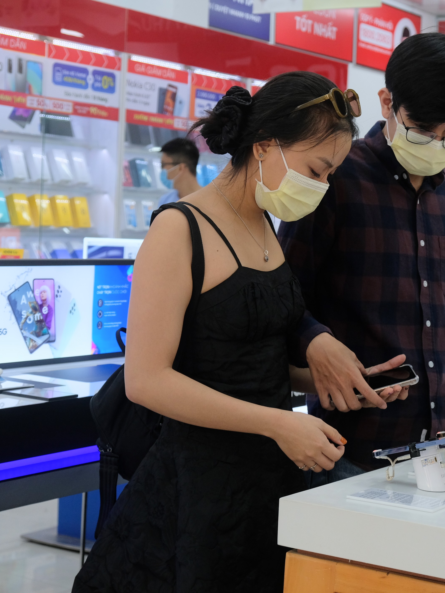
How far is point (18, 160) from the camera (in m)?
6.132
